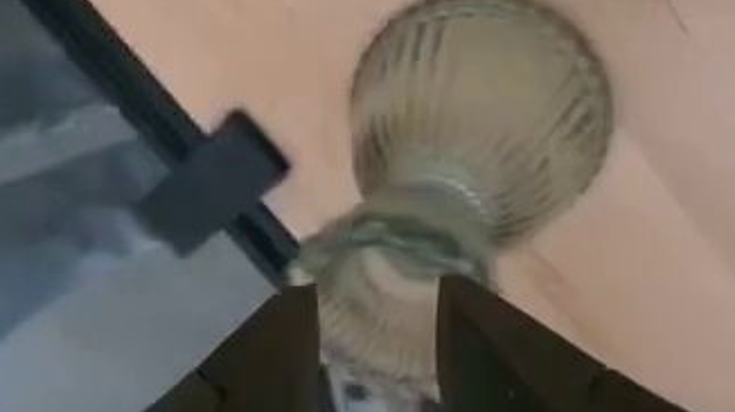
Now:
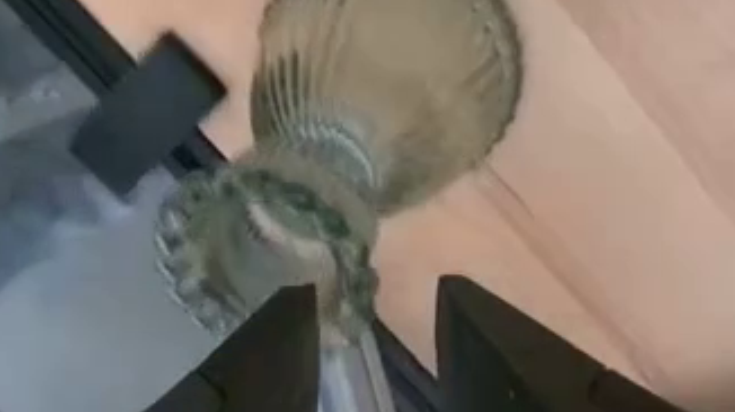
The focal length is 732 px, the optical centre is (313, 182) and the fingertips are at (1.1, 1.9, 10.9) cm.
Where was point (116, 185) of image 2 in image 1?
[175, 241]
